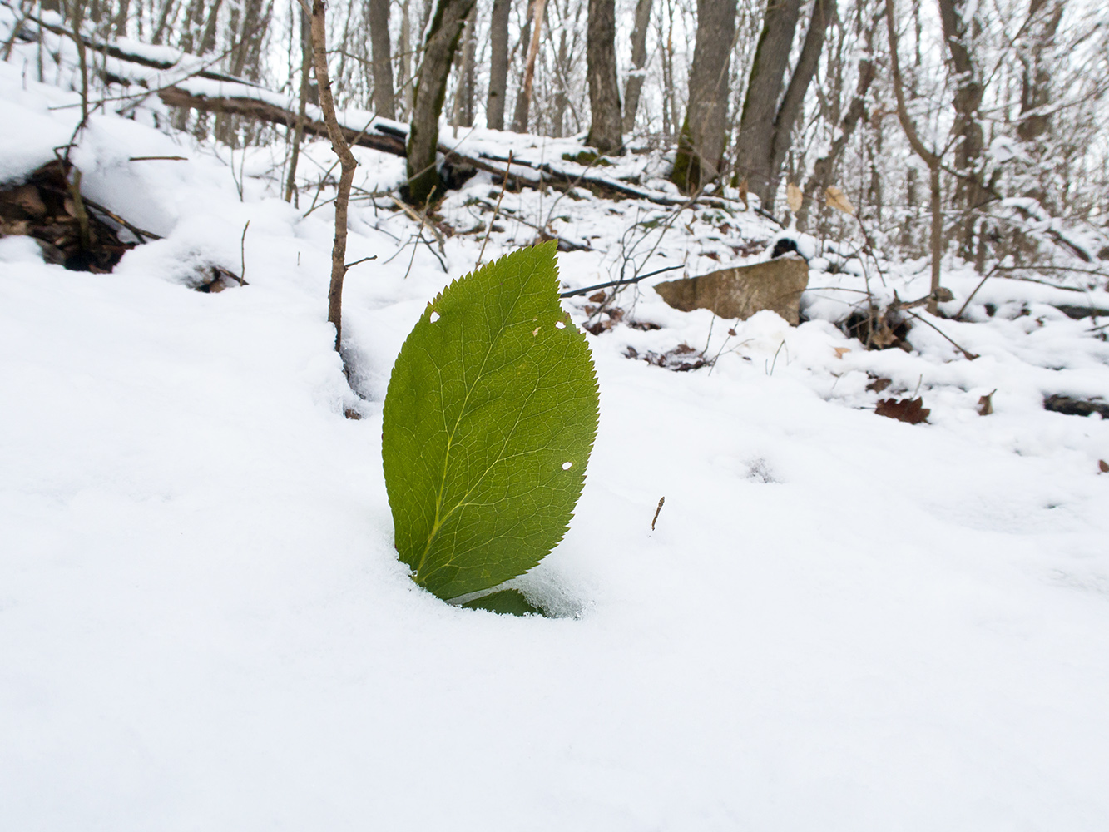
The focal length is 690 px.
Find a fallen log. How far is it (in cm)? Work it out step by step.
Position in the image: (275, 118)
Edges: (157, 91), (403, 146)
Size in pixels = √((403 - 157)² + (146 - 91)²) = 252 px
True size ≈ 137.3 cm
Distance = focal length × true size / size in pixels = 690 × 137.3 / 252 = 375.9 cm
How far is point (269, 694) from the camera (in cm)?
71.4
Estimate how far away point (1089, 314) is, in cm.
257.3
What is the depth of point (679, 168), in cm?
489.7
